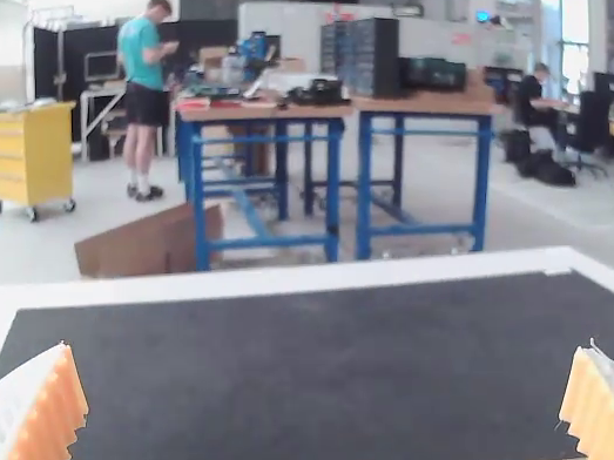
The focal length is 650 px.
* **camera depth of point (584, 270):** 1.1 meters
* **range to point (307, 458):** 0.6 meters
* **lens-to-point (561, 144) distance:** 5.7 meters
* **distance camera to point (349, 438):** 0.6 meters
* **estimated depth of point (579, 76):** 7.3 meters
